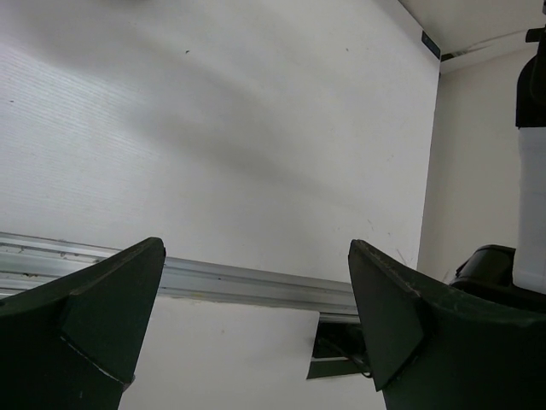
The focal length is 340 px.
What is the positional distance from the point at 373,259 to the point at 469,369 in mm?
57

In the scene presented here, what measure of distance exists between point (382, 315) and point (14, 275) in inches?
16.28

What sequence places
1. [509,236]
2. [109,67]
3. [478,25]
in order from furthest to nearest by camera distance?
[478,25] → [509,236] → [109,67]

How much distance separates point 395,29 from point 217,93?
1.806ft

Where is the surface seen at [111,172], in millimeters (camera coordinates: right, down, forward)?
(-198, -46, 425)

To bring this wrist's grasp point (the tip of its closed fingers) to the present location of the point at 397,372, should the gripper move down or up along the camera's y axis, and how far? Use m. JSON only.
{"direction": "down", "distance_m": 0.030}

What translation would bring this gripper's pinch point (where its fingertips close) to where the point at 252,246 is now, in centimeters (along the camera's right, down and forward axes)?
(-1.7, 4.7, 41.1)

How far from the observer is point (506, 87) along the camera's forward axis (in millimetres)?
860

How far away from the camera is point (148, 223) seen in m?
0.455

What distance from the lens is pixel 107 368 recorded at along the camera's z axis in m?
0.101

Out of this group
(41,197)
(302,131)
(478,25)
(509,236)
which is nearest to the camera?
(41,197)

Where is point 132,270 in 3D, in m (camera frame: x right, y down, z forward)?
(-0.047, 0.022, 0.117)

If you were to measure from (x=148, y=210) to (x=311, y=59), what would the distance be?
421mm

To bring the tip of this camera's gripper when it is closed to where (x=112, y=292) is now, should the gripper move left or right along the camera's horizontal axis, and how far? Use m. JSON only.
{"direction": "left", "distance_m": 0.042}

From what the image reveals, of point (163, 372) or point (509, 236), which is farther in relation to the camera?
point (509, 236)

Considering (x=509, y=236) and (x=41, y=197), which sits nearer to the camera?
(x=41, y=197)

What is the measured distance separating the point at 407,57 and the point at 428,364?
3.043 feet

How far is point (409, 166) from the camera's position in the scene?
85.2 centimetres

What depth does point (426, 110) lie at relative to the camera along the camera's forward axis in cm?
90.2

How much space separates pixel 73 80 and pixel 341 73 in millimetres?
500

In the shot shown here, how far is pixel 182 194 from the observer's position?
0.485 meters

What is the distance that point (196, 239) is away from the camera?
498mm

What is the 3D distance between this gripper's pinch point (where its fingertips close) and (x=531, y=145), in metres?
0.290

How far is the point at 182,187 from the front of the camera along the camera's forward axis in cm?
48.4

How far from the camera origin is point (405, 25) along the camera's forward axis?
0.835 metres

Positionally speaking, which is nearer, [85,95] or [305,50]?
[85,95]

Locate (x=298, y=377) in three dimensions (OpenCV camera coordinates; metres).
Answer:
(0.059, 0.316, 0.624)
